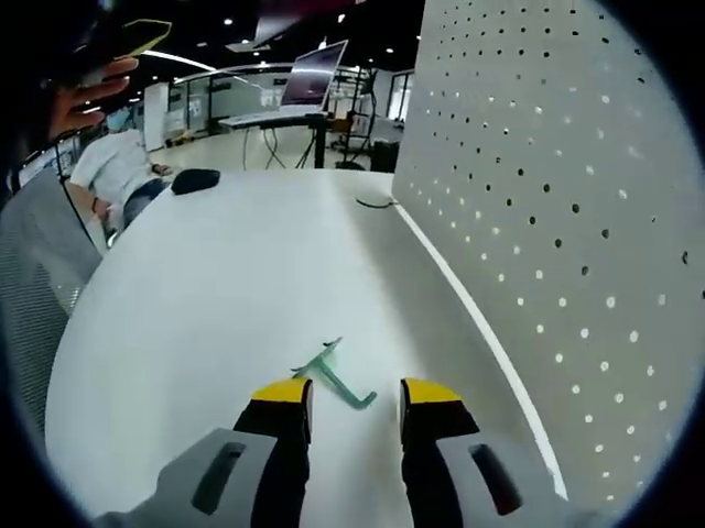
> In this image, which is closer: point [349, 162] or point [349, 227]?
point [349, 227]
> Which of point [331, 351] and point [378, 146] is the camera farther from?
point [378, 146]
> Point [359, 166] — depth, in mm?
~3039 millimetres
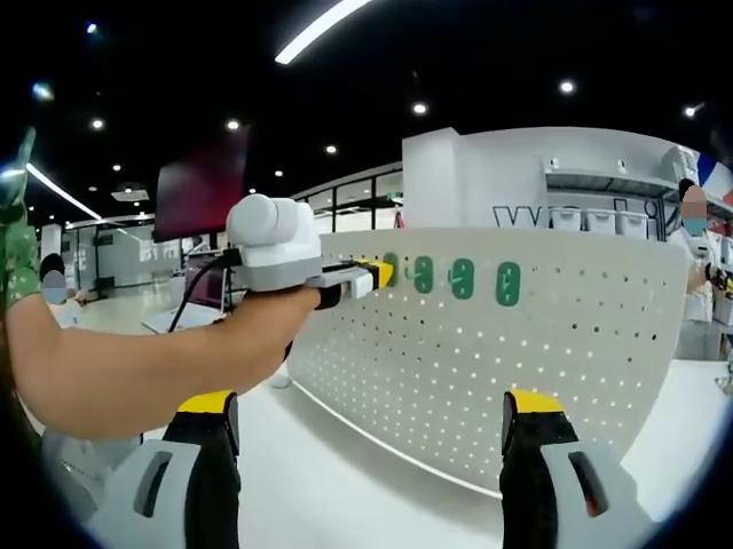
> In this image, which is closer: point [340, 443] or point [473, 187]?
point [340, 443]
> Which of point [332, 187] and point [435, 100] is the camera farther from?
point [332, 187]
> Point [215, 400] — depth, in mm?
~81 millimetres
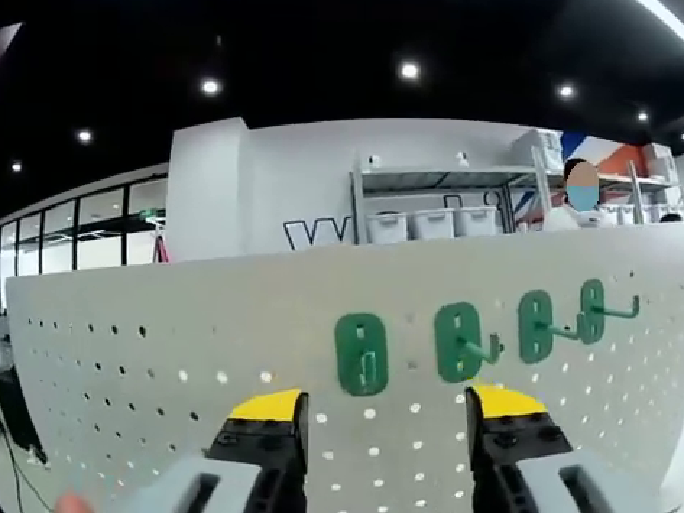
> In this image, which is closer: point [350, 220] or point [352, 490]?
point [352, 490]
> Which of point [469, 497] and point [486, 135] is the camera farther from?
point [486, 135]
> Point [224, 97] — depth, in mm?
~2534 millimetres
